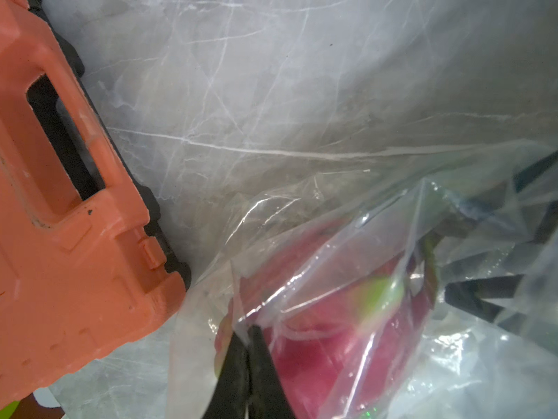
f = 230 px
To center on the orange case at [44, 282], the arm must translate left.
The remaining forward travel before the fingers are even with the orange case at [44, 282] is 51 mm.
